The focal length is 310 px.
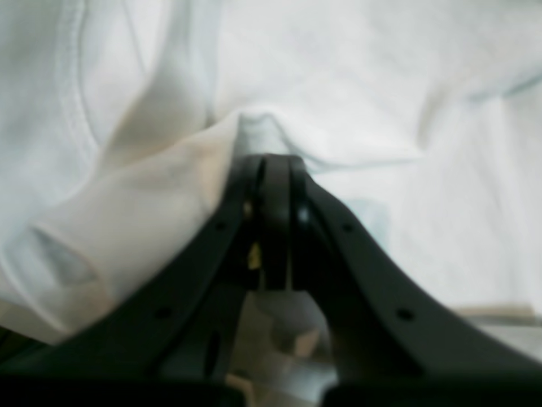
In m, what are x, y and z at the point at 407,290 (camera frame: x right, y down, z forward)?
(0.028, 0.018, 0.063)

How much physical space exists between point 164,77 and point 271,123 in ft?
0.15

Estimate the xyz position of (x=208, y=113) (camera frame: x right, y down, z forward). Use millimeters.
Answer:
(-26, -38, 131)

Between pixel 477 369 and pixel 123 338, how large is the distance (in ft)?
0.19

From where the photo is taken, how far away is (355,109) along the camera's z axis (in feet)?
0.40

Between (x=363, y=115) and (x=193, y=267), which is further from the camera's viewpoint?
(x=363, y=115)

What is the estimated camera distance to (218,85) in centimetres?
12.9

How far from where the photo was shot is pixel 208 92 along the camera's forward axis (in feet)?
0.42

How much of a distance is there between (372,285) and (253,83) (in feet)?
0.31

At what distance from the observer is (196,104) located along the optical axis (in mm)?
130

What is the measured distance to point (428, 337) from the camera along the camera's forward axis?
0.05 metres

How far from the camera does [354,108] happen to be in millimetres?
123

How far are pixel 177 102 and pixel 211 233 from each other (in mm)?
71

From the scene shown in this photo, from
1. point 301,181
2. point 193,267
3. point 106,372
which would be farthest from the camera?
point 301,181

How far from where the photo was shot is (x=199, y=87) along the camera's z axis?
0.421 ft

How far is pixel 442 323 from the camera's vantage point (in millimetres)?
55

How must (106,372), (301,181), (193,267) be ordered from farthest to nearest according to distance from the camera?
(301,181), (193,267), (106,372)

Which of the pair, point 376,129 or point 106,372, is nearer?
point 106,372

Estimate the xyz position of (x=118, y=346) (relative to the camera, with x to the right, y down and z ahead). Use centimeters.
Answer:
(-2.5, 2.4, 5.2)

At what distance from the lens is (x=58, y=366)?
0.05 m

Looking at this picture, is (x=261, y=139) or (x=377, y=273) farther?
(x=261, y=139)

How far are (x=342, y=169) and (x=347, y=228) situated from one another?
49 mm
